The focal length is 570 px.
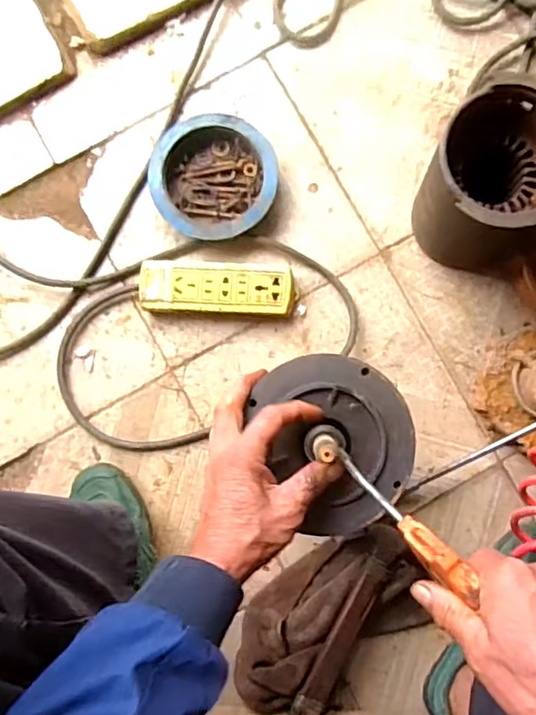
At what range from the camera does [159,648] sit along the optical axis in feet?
1.081

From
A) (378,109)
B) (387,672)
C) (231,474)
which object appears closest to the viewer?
(231,474)

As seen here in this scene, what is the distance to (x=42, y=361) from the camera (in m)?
0.770

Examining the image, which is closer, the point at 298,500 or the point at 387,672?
the point at 298,500

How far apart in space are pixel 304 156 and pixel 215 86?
152mm

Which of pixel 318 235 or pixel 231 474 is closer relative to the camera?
pixel 231 474

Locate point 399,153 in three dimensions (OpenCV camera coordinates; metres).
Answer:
(0.175, -0.267, 0.757)

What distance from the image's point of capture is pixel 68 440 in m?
0.751

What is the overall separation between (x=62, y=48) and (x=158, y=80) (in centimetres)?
13.5

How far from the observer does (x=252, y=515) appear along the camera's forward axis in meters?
0.400

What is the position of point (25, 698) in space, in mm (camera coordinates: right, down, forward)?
(-133, 188, 315)

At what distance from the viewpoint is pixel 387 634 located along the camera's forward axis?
68.2 cm

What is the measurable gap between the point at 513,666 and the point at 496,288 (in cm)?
53.4

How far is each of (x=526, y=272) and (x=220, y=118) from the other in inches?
16.66

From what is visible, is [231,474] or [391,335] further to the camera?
[391,335]

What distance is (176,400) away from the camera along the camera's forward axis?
0.746 meters

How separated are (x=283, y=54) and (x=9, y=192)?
1.330ft

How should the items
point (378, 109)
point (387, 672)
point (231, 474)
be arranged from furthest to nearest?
point (378, 109)
point (387, 672)
point (231, 474)

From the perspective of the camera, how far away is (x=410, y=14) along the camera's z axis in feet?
2.547

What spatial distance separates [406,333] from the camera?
28.41 inches

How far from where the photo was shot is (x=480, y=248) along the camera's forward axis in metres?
0.685

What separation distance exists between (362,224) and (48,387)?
0.460 m

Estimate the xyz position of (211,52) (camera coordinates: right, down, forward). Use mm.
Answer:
(-71, -402, 798)
